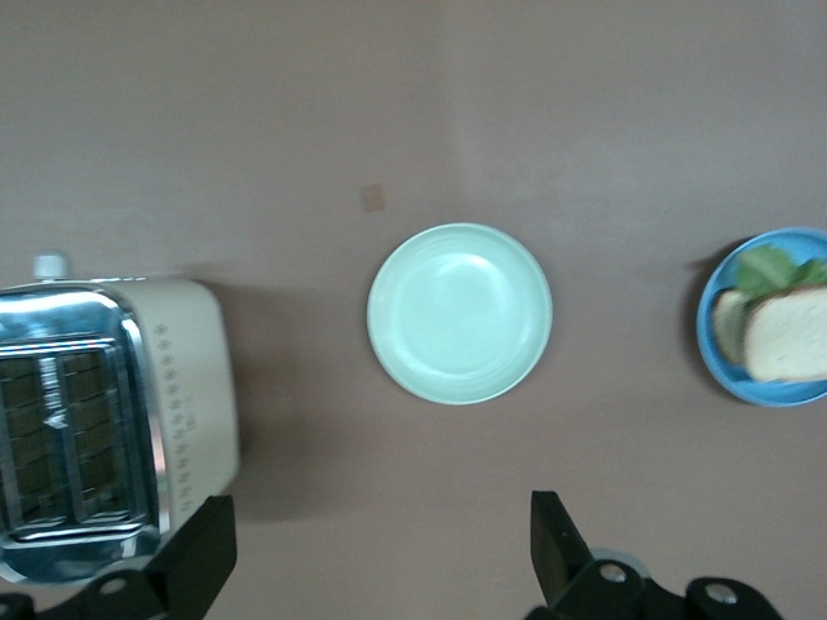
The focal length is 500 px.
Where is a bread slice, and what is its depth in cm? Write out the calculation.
Location: (785, 328)
Edge pixels: (785, 292), (785, 380)
Size in the image = 380 - 292 = 88 px
Real size ≈ 9.5 cm
Distance = focal length · real size / size in the image = 500 · 9.5 / 88 = 54.0 cm
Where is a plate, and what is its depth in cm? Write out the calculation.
Location: (460, 296)
Edge pixels: (367, 313), (551, 313)
Size in the image = 551 - 367 = 184 px
Real size ≈ 20.3 cm
Distance = focal length · real size / size in the image = 500 · 20.3 / 184 = 55.2 cm
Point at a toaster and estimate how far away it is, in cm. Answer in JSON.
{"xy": [119, 429], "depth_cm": 39.8}
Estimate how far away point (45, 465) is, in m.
0.40
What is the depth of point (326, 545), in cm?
59.7
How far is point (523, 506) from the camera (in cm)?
59.3
